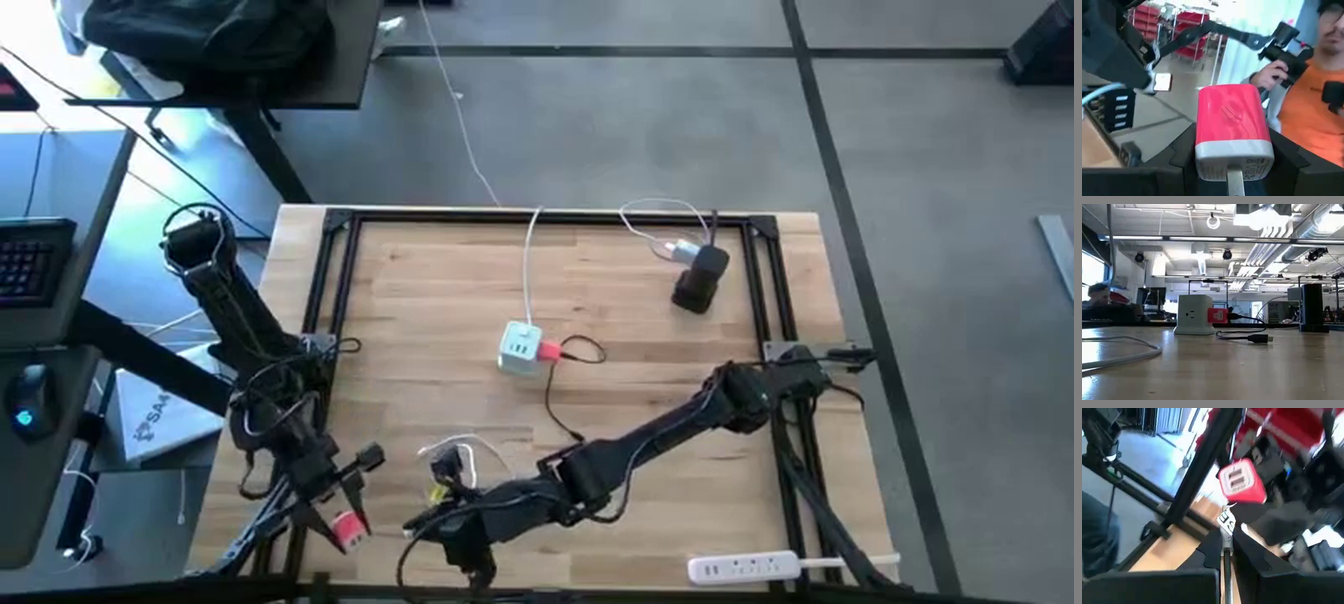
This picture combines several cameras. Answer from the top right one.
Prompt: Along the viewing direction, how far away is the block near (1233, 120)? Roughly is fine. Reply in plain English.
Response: The camera depth at the block near (1233, 120) is 8 cm.

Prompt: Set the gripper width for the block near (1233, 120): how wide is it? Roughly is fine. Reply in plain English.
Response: To grasp the block near (1233, 120), the gripper must open about 3 cm.

